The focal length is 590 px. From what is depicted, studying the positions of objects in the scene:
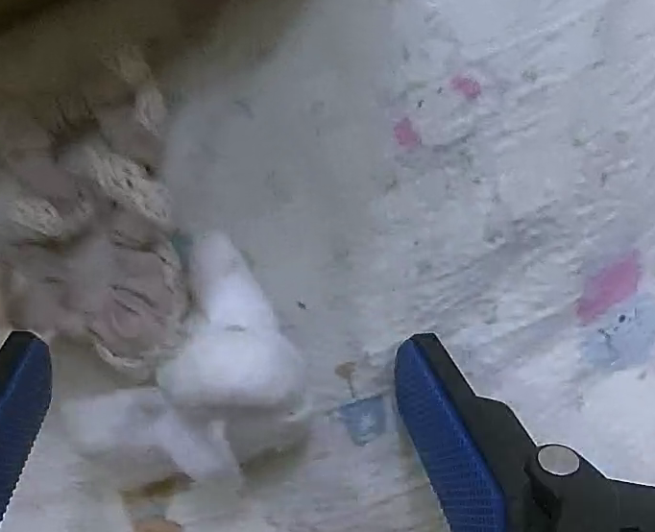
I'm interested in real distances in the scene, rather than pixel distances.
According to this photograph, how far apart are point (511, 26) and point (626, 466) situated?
0.100 m

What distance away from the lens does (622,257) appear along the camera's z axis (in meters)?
0.118

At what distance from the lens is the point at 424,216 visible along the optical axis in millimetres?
124

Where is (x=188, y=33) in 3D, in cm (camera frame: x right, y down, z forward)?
(-3.4, -5.9, 13.9)

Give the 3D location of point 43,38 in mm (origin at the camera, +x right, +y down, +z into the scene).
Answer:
(-82, -66, 150)

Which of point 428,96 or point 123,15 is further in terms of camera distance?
point 123,15

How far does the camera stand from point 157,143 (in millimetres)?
135

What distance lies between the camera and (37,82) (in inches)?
5.96

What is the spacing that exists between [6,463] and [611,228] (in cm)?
12.5

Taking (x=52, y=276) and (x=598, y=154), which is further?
(x=52, y=276)

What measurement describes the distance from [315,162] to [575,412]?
8.1 cm

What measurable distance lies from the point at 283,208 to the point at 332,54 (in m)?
0.036

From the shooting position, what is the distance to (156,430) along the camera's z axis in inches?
4.86

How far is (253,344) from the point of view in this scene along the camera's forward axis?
110 mm

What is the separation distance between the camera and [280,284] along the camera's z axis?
0.133m

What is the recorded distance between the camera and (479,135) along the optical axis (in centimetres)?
11.9

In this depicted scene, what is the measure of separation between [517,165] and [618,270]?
0.032m

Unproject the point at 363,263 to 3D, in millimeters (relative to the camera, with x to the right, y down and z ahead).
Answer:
(8, 0, 128)

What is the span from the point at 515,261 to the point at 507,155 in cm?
2.2

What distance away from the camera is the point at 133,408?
12.8cm

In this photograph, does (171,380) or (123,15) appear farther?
(123,15)
